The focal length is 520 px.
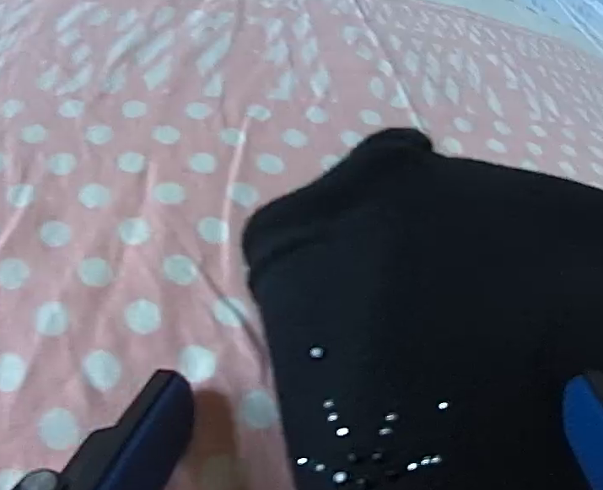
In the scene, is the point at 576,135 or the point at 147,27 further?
the point at 576,135

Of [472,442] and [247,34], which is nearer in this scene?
[472,442]

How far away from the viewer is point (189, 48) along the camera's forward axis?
0.214 metres

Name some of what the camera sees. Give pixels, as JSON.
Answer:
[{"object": "black pants", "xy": [524, 336]}]

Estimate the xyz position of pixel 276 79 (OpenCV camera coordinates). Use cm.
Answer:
(-1.2, -7.1, 21.6)

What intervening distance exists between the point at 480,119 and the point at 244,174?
13.0cm

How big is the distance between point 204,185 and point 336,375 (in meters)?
0.081

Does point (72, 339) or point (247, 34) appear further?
point (247, 34)

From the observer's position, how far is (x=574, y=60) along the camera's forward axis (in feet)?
1.169

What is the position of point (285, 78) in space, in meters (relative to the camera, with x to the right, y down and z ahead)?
(-0.008, -0.072, 0.218)

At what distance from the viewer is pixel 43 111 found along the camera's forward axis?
16.8 cm

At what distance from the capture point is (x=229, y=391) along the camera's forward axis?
0.124 meters

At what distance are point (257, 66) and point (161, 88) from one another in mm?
48

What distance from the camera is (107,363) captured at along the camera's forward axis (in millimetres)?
119

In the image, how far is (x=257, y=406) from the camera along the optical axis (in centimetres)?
12.4

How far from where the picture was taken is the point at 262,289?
0.138m

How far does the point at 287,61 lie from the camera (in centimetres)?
22.8

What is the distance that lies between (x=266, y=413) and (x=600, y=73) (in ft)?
1.274
